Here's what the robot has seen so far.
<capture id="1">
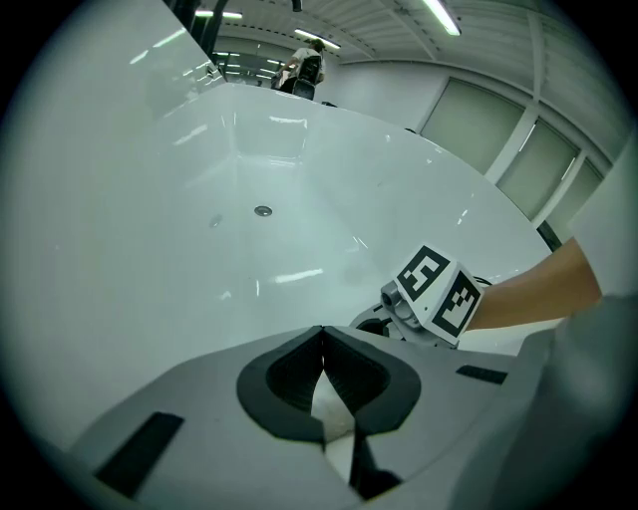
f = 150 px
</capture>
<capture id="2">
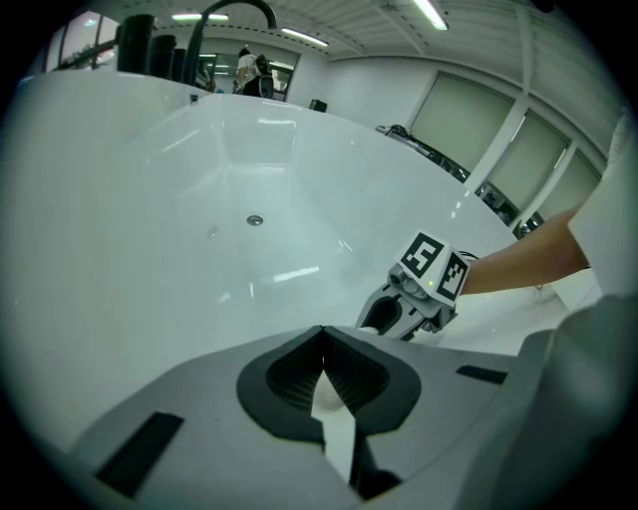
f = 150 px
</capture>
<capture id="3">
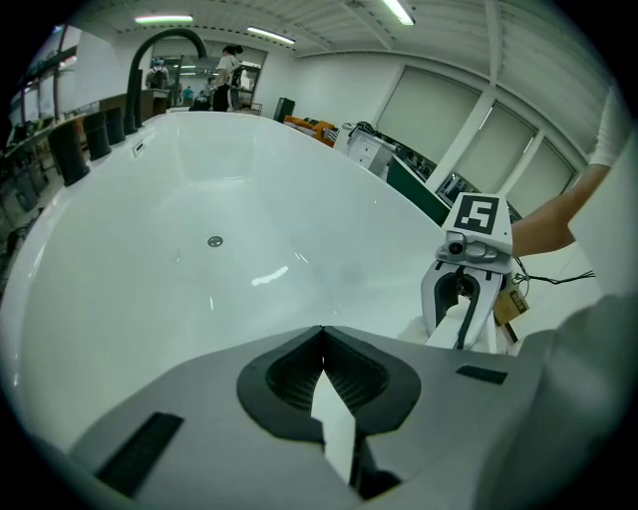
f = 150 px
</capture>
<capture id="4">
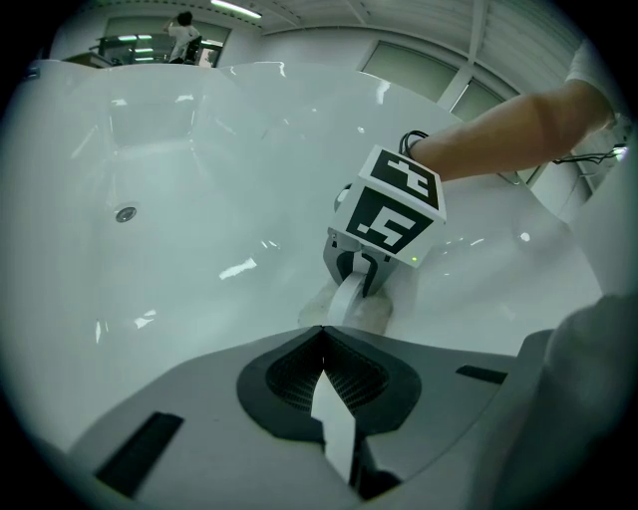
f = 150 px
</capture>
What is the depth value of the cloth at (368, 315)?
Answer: around 224 millimeters
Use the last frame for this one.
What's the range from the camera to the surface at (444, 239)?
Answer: around 199 millimeters
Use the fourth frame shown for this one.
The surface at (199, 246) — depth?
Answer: around 305 millimeters
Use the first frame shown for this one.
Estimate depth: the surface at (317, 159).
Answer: around 809 millimeters
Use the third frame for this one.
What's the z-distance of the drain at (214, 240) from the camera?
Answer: around 587 millimeters
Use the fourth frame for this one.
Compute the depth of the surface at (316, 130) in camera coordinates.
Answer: around 253 millimeters
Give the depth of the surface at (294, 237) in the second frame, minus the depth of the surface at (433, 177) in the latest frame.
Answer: 496 millimeters
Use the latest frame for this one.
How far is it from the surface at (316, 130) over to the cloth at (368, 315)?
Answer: around 361 millimeters
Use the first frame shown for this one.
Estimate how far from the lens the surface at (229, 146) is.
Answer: around 696 millimeters
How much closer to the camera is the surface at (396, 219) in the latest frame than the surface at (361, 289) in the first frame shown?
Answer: 346 millimeters
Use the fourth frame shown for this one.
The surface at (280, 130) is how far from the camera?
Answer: around 290 millimeters
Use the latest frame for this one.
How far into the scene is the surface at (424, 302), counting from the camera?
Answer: around 222 millimeters
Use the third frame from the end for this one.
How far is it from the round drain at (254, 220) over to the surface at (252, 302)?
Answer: around 350 millimeters
